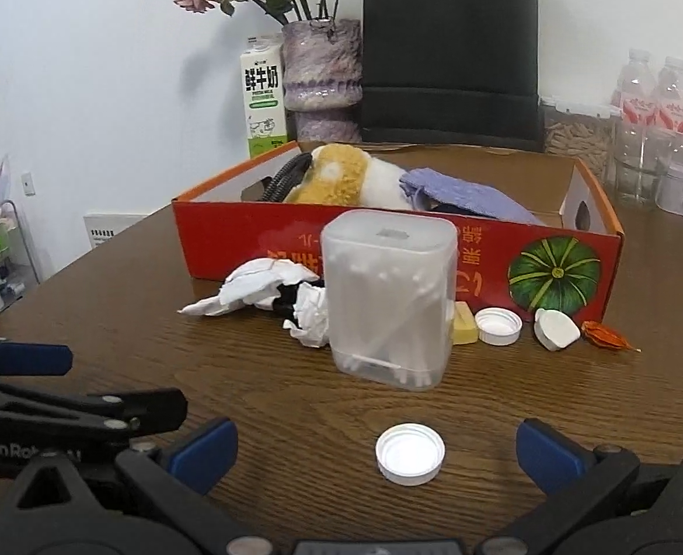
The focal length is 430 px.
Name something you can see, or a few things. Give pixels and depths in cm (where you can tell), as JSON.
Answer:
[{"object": "red cardboard box", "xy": [553, 259], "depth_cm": 24.0}, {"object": "dried orange husk", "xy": [605, 335], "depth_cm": 23.3}, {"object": "clear cotton swab box", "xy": [390, 299]}, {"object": "purple cloth", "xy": [466, 192], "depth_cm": 35.3}, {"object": "white bottle cap", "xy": [411, 452], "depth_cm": 18.1}, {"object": "yellow block", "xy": [464, 328], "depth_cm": 25.1}]

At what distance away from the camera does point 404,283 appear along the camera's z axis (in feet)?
0.651

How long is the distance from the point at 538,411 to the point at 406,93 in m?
0.511

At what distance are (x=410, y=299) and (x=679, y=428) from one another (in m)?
0.166

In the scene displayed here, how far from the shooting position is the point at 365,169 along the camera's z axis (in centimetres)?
37.9

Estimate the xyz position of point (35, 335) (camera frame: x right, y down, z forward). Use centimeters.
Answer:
(-27.1, 4.3, 31.0)

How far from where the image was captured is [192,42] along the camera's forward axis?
0.806 metres

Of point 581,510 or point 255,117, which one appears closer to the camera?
point 581,510

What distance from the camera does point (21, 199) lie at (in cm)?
136.8

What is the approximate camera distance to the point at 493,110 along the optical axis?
0.539 metres

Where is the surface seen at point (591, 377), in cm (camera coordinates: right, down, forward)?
(14.3, 5.6, 21.6)

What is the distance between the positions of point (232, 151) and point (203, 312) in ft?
2.202

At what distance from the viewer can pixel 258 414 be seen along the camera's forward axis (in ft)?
0.717

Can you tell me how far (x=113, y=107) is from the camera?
3.186 feet

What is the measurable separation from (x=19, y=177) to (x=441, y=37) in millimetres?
1595

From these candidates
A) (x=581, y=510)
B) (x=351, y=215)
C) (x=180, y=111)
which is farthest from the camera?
(x=180, y=111)

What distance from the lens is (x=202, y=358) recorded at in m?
0.265

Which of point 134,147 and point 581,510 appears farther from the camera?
point 134,147
